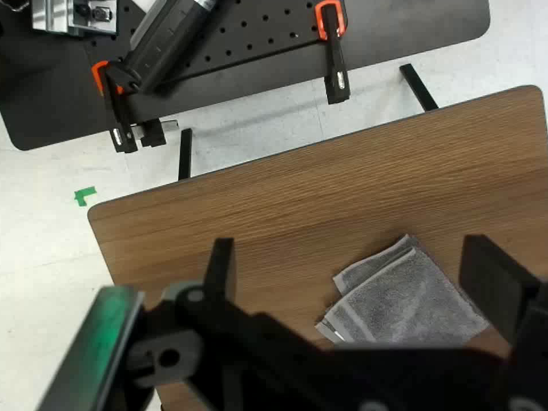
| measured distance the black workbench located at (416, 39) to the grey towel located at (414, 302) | 14.4 in |
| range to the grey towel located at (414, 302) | 23.9 in |
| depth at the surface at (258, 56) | 22.1 in |
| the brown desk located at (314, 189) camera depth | 23.1 in |
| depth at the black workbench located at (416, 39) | 21.4 in |
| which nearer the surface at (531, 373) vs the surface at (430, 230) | the surface at (531, 373) |
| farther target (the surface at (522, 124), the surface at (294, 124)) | the surface at (294, 124) |
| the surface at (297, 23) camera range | 21.3 in |
